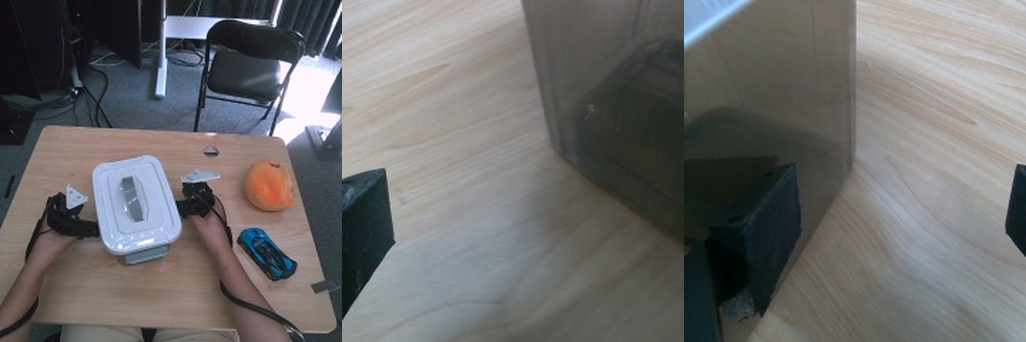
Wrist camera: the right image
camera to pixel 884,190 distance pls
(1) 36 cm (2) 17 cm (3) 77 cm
(2)
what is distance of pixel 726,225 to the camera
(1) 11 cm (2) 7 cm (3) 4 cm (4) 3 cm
(2)
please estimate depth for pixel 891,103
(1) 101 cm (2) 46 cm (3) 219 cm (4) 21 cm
(4)
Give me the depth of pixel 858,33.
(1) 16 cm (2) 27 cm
(2)
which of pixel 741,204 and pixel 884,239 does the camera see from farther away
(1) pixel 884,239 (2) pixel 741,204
(1)
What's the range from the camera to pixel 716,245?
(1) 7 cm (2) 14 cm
(1)
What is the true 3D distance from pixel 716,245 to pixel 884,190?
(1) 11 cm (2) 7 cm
(1)
